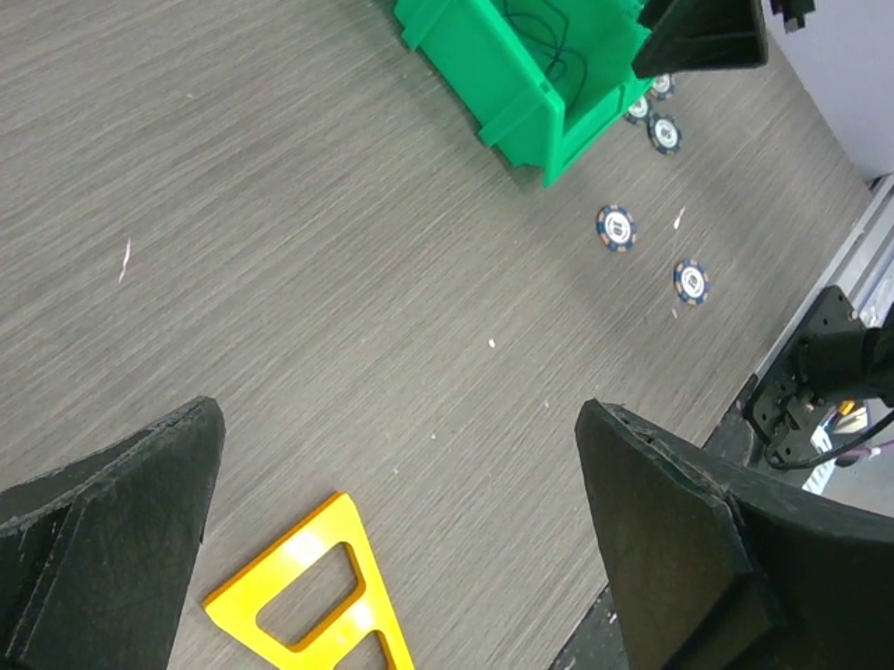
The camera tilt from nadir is 29 degrees.
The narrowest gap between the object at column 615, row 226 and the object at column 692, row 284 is 0.050m.
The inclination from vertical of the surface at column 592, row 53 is 0 degrees.
